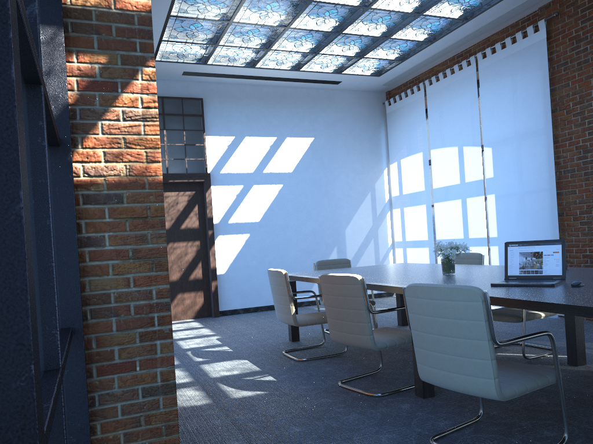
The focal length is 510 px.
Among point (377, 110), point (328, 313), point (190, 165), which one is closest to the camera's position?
point (328, 313)

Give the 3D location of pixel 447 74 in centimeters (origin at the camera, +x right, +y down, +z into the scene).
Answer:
(242, -270, 821)

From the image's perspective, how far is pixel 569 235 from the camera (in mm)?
6403

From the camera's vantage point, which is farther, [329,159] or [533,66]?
[329,159]

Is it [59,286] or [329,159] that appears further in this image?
[329,159]

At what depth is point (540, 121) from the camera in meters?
6.61

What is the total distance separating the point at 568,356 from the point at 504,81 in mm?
4299

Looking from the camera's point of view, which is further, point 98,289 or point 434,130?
point 434,130

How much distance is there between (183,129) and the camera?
8.51 m

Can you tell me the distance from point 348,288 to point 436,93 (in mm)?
5798

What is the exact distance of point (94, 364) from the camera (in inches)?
92.6

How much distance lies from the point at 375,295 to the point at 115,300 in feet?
25.8

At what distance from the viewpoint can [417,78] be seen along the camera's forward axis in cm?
914

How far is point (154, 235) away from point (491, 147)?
6.23 metres

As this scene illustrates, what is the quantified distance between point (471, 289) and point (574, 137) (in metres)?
4.81

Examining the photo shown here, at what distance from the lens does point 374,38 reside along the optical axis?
7.33 meters

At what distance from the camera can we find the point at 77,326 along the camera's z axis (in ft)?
7.40

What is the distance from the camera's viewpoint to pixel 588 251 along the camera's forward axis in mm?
6177

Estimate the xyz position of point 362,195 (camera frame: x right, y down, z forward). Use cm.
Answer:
(127, -91, 981)

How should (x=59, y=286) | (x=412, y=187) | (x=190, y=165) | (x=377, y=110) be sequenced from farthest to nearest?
(x=377, y=110)
(x=412, y=187)
(x=190, y=165)
(x=59, y=286)

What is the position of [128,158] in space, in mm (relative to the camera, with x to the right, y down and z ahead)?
(-794, -400, 2430)

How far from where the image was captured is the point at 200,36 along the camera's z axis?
6855 millimetres

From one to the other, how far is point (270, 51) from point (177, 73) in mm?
1669
